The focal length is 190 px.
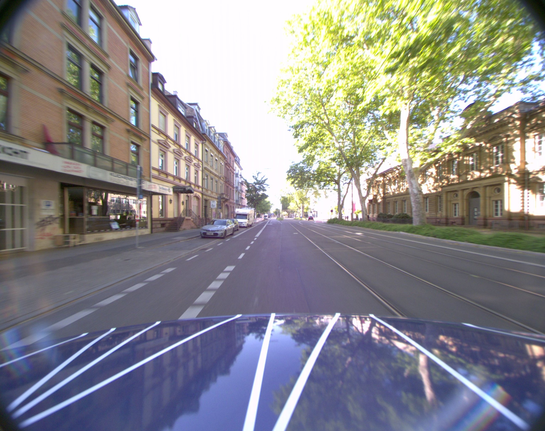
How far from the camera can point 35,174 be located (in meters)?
8.23

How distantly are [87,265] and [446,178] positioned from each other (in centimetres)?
3382

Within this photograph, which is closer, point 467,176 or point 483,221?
point 483,221

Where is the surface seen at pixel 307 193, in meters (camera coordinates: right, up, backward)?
(14.07, 9.90, -79.26)

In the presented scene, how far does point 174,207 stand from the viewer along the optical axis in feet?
64.0

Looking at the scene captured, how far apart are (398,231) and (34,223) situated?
74.3ft

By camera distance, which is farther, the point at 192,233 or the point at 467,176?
the point at 467,176

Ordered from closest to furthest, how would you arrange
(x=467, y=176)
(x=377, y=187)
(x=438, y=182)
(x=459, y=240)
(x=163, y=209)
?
(x=459, y=240) < (x=163, y=209) < (x=467, y=176) < (x=438, y=182) < (x=377, y=187)

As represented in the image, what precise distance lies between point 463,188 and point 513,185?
460 centimetres

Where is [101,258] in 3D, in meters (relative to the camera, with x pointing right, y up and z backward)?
(-6.67, -1.60, -7.44)

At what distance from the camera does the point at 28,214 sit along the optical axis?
8.15 metres

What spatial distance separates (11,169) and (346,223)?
31749mm

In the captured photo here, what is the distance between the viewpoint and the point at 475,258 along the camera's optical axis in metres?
7.40

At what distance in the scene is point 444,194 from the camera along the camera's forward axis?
24397mm

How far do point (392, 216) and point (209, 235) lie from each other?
3315 cm

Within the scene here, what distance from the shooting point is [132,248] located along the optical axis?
9.73 metres

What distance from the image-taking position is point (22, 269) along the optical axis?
236 inches

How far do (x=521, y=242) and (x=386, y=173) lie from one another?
34.2 m

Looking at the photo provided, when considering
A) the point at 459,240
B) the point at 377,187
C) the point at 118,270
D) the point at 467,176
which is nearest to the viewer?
the point at 118,270

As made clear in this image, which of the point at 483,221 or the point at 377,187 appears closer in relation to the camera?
the point at 483,221

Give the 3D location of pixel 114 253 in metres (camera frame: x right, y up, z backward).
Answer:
(-7.09, -1.60, -8.56)

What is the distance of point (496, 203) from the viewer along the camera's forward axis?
762 inches

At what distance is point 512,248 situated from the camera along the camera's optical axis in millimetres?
8515
